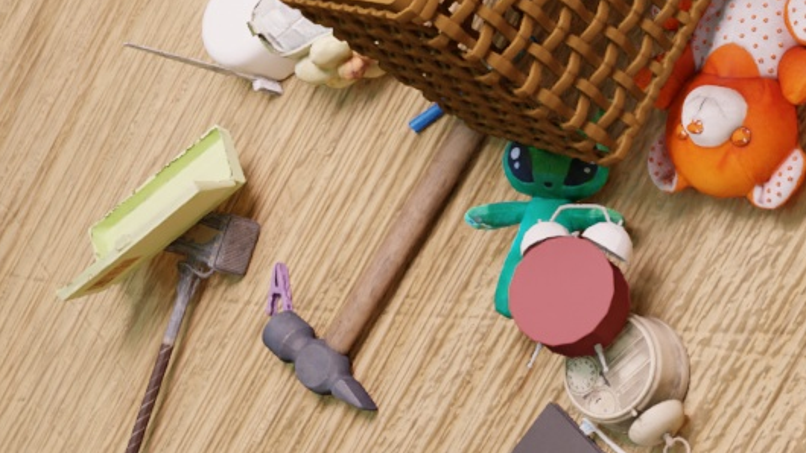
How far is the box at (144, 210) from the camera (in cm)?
129.7
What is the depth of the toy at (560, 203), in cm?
111.6
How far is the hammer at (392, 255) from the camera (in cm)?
121.0
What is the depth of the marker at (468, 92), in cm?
122.1
